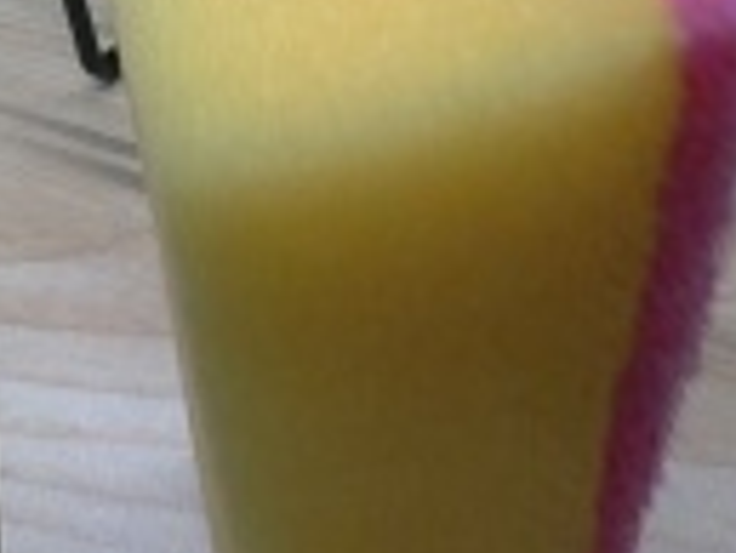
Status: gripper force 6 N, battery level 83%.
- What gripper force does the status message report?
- 6 N
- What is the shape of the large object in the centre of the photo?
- It is a rectangular block.
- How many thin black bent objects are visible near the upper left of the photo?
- There is one such object visible.
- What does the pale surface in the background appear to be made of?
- Light-coloured wood
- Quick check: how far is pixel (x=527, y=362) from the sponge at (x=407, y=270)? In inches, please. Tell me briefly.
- 0.4 inches
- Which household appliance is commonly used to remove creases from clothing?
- An iron
